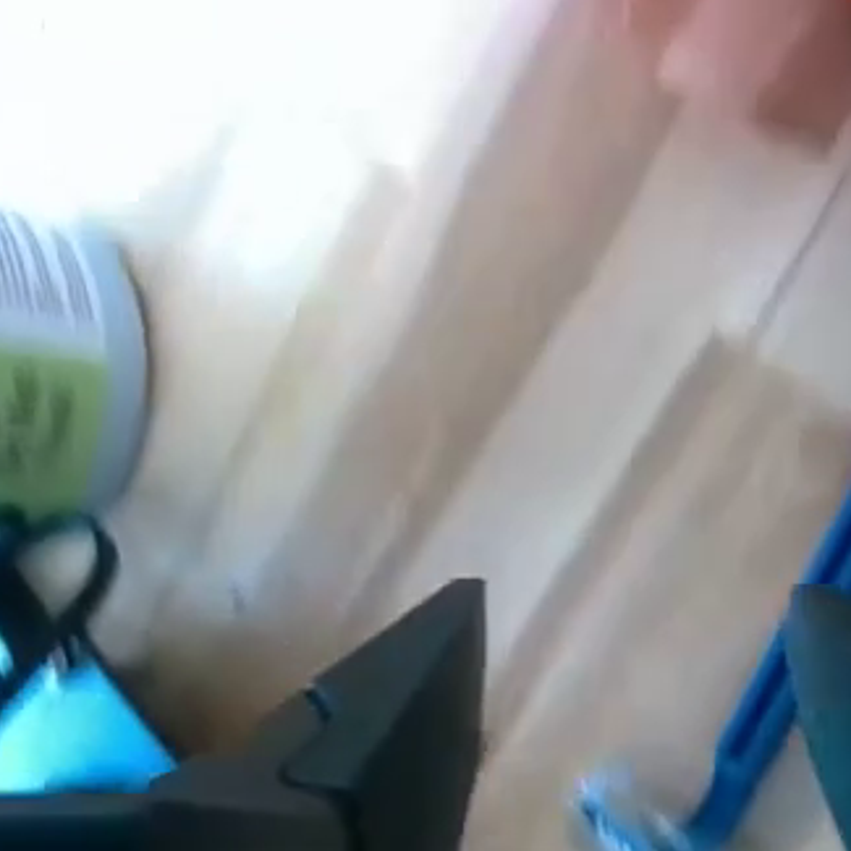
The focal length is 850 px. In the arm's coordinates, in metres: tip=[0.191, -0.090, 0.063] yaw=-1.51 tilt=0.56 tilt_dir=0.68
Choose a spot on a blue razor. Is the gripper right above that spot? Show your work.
Blue razor: pixel (847, 553)
Where the gripper would land: (727, 598)
Error right in the picture ≈ 0.026 m
Error up in the picture ≈ 0.009 m
Picture right, in the arm's axes = (cos(yaw), sin(yaw)) = (cos(-1.51), sin(-1.51)) = (0.061, -0.998)
Picture up, in the arm's axes = (-sin(yaw), cos(yaw)) = (0.998, 0.061)
Move = error right × picture right + error up × picture up = 0.026 × (0.061, -0.998) + 0.009 × (0.998, 0.061) = (0.011, -0.025) m
Target = tip + move = (0.191, -0.090) + (0.011, -0.025) = (0.202, -0.115) m
Distance to move = √(0.011² + (-0.025)²) = 0.027 m
Lined up (within 0.02 m)? 0.027 ≥ 0.02, so no
